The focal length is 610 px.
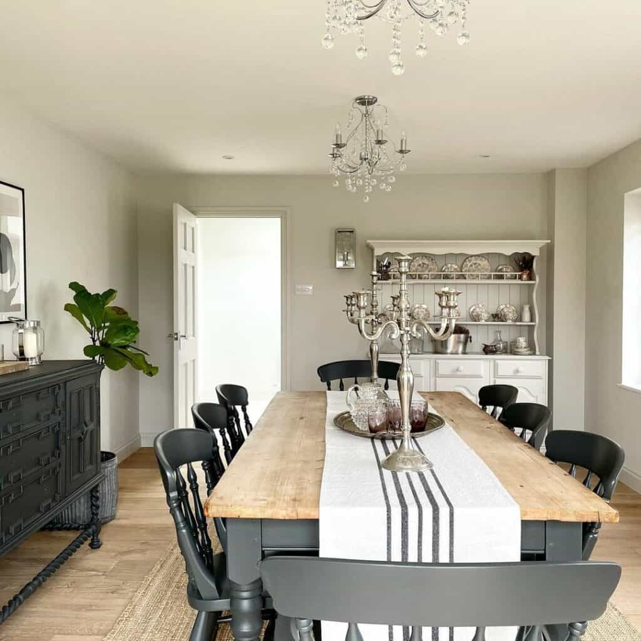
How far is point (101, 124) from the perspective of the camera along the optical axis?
3906 millimetres

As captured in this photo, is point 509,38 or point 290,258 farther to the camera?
point 290,258

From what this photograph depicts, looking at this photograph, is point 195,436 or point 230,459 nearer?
point 195,436

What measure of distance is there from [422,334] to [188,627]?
3416 millimetres

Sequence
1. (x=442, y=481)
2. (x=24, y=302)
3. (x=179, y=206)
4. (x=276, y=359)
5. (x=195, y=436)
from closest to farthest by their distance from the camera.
1. (x=442, y=481)
2. (x=195, y=436)
3. (x=24, y=302)
4. (x=179, y=206)
5. (x=276, y=359)

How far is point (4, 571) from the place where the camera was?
3043 millimetres

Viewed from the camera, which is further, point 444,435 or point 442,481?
point 444,435

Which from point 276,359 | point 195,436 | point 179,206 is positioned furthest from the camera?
point 276,359

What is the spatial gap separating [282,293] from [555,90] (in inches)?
116

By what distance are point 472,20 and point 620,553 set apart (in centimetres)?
278

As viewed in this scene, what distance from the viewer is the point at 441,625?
3.44 feet

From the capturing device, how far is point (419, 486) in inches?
68.5

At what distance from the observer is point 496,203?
5434mm

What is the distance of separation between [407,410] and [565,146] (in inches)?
132

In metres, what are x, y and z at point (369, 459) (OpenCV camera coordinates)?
(0.16, 0.47, 2.03)

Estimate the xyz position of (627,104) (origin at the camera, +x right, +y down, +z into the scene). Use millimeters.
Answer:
(1777, -1248, 3502)

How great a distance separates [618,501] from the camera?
411cm

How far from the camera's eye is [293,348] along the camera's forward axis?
18.1 ft

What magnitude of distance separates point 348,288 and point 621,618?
345 cm

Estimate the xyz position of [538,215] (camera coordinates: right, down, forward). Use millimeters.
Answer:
(1955, -939, 5422)

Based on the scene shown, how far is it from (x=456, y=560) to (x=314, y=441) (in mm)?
921

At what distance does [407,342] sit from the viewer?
6.27 feet

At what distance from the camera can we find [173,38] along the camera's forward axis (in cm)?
262
